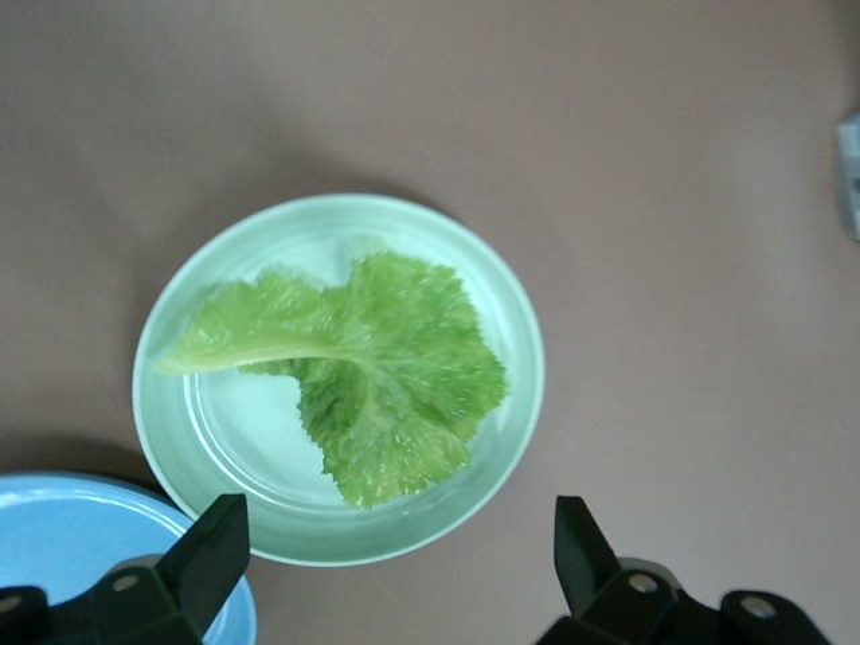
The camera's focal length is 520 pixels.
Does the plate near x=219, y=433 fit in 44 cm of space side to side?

yes

